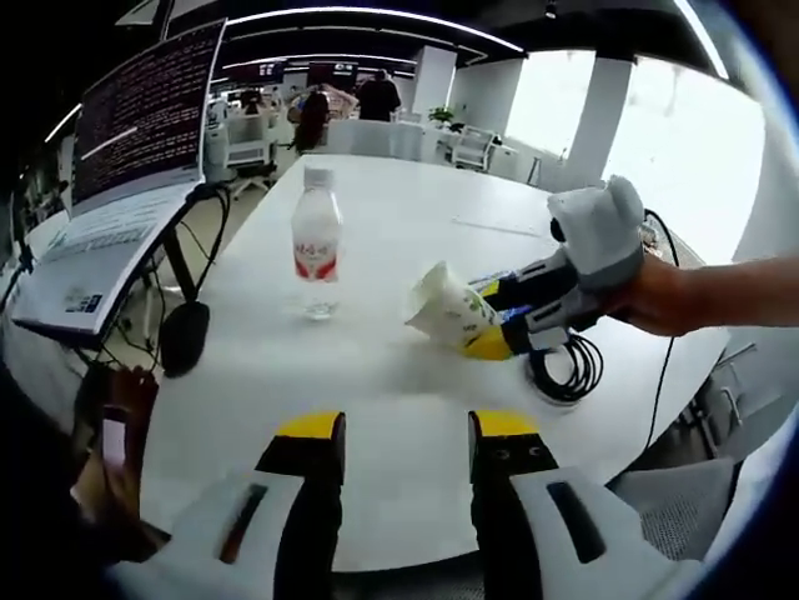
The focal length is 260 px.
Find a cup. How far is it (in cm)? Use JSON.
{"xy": [447, 309], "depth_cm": 21.9}
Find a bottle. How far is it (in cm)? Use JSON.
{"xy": [317, 218], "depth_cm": 22.3}
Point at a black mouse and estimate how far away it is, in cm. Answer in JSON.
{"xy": [184, 330], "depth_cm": 22.2}
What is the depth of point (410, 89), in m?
3.99
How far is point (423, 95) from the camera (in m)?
4.12
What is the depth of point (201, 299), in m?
0.28
